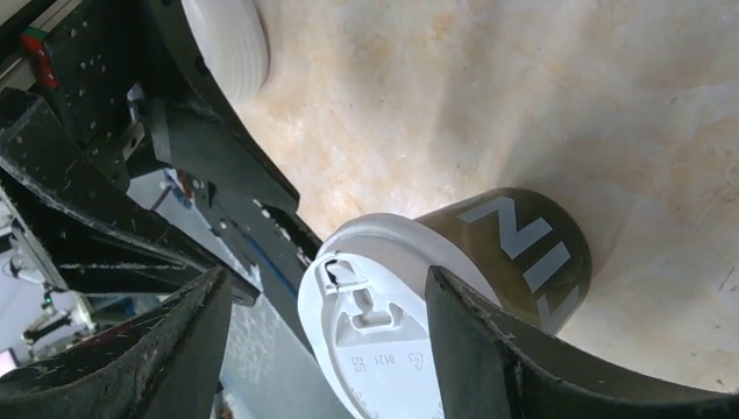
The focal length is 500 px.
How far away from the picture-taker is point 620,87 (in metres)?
0.189

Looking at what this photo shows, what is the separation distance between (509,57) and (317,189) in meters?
0.199

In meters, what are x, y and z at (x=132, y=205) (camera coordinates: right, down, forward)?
(-0.085, -0.001, 0.174)

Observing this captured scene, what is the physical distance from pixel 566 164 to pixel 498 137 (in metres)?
0.034

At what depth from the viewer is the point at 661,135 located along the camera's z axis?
18.4cm

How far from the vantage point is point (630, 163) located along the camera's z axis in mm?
197

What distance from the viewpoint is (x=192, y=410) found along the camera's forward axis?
4.22 inches

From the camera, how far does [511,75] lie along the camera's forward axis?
0.221 metres

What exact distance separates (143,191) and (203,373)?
0.652 m

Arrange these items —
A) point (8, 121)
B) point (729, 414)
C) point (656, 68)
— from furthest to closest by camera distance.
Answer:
point (656, 68) > point (8, 121) > point (729, 414)

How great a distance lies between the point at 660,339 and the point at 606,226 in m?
0.052

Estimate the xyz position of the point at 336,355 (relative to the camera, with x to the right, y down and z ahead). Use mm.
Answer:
(-12, 54, 187)

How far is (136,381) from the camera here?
7.7cm

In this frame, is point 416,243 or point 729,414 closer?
point 729,414

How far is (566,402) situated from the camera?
0.062 metres

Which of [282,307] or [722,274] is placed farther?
[282,307]

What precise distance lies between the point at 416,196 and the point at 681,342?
14.8 cm

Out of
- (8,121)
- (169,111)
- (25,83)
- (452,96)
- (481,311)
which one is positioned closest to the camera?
(481,311)

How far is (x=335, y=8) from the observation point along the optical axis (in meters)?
0.290

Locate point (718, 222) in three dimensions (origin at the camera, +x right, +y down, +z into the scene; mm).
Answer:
(122, 5, 182)

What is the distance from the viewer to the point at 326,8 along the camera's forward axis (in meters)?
0.296

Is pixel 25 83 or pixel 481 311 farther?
pixel 25 83

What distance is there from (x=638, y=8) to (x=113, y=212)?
19.2 cm
